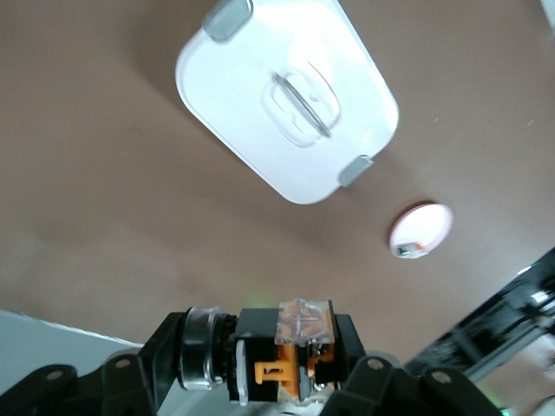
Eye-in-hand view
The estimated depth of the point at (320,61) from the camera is 18.3 inches.
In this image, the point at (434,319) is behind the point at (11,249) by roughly 24.1 inches.
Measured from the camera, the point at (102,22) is 19.6 inches away.
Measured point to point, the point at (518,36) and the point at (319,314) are 33.3 inches apart.
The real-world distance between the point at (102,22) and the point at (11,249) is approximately 18.4 inches.
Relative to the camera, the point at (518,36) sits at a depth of 27.7 inches.
